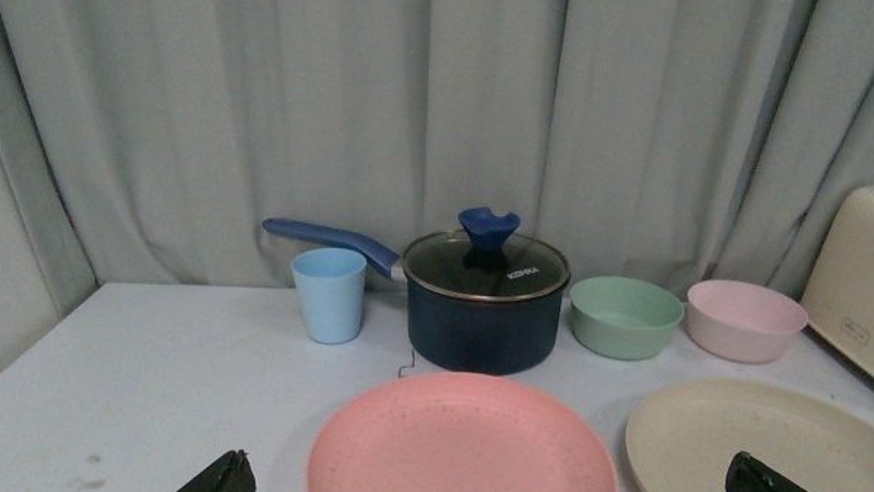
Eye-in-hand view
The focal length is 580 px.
The approach depth from the fingertips to the pink plate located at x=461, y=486 is about 25.0 cm.
In this camera frame, the fingers aim at the pink plate once they move down.
